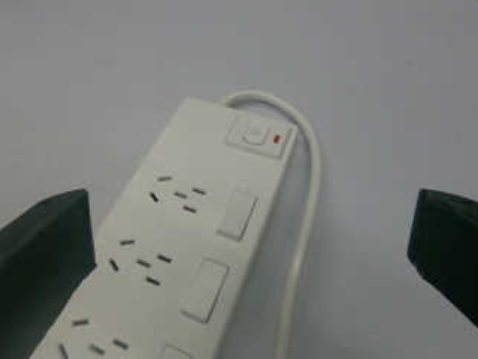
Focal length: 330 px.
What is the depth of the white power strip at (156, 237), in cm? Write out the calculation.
Actual size ≈ 8.6 cm
Edge pixels: (109, 212), (243, 284)
Size in pixels = √((243 - 109)² + (284 - 212)²) = 152 px
Distance = focal length · actual size / size in pixels = 330 · 8.6 / 152 = 18.7 cm
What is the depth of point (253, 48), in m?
0.301
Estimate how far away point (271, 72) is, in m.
0.282
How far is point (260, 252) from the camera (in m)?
0.197
